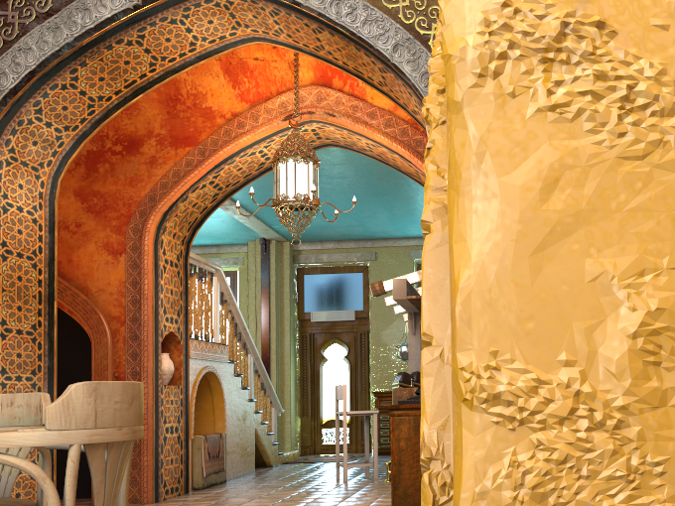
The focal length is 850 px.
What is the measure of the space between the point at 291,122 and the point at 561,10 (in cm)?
883

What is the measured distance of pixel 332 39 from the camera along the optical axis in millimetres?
7321

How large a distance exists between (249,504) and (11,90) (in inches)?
183

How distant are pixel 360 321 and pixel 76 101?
35.0 feet

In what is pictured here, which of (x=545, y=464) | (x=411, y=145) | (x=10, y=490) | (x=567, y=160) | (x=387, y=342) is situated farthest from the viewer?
(x=387, y=342)

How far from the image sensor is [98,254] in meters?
10.5

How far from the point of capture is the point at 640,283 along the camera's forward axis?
22.6 inches

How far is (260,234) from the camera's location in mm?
17138

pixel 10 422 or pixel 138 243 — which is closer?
pixel 10 422

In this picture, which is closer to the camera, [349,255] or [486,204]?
[486,204]

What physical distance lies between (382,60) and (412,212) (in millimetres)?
8616

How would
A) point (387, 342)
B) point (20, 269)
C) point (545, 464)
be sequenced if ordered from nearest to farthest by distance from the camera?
point (545, 464), point (20, 269), point (387, 342)

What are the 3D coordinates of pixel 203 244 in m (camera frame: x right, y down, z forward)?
(-2.70, -0.13, 18.38)

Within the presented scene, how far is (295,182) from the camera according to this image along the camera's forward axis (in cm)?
899

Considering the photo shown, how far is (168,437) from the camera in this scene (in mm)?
10431

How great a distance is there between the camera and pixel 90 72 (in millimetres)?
7698

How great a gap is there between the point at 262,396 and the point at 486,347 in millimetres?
14371

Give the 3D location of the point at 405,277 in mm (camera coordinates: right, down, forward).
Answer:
(872, 311, 10984)

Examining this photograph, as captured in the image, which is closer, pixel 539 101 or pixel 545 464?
pixel 545 464

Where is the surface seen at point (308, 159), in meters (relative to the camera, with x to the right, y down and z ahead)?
(-0.30, -0.95, 9.07)

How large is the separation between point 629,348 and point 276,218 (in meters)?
15.4

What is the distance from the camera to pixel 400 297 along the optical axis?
10566mm

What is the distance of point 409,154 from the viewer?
32.4 ft
